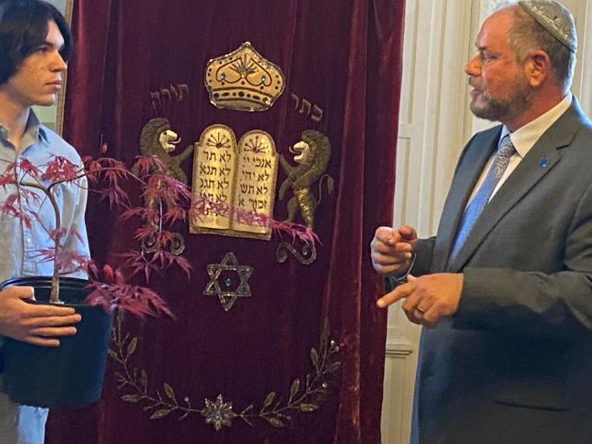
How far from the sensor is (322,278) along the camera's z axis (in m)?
2.86

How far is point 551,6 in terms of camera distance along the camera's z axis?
2.12m

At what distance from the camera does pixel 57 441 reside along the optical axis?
2804 mm

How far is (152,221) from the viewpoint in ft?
6.62

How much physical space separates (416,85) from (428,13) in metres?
0.24

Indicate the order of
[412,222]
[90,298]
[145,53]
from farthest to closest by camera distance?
[412,222] → [145,53] → [90,298]

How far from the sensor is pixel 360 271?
113 inches

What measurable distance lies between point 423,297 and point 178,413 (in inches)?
45.9

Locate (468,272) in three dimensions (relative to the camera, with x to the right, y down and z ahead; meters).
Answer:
(0.32, 0.09, 1.91)

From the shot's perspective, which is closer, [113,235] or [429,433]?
[429,433]

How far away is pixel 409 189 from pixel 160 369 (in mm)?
1043

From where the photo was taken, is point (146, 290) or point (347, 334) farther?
point (347, 334)

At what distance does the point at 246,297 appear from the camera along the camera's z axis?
2.83m

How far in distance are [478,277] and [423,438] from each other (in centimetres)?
41

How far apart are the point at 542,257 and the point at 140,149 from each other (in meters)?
1.24

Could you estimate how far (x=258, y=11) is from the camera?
2792 mm

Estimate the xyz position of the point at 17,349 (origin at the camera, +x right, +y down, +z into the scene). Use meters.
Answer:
(-0.52, 0.24, 1.84)

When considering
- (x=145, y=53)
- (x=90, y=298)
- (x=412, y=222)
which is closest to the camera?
(x=90, y=298)

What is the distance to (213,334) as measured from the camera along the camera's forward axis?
282 centimetres

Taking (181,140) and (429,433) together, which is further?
(181,140)

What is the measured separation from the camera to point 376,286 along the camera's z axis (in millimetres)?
2905

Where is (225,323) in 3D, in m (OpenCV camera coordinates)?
(-0.20, 0.29, 2.82)

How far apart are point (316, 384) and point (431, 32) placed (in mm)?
1219
